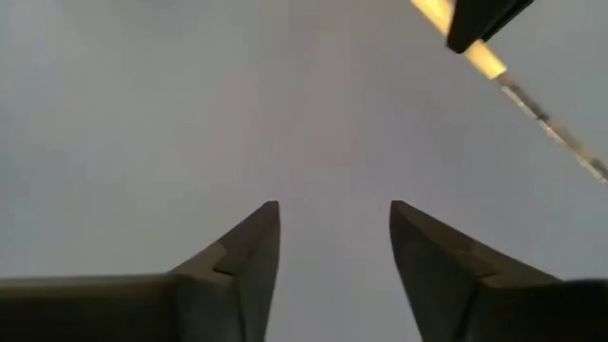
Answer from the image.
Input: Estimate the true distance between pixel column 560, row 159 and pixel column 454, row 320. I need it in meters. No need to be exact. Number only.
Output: 0.25
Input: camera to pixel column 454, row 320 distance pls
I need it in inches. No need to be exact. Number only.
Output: 3
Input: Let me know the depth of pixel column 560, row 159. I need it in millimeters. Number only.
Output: 246
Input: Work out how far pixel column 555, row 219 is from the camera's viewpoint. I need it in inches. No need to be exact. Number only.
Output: 9
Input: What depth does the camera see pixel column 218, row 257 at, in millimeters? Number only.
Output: 68
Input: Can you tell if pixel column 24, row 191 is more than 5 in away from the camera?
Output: yes
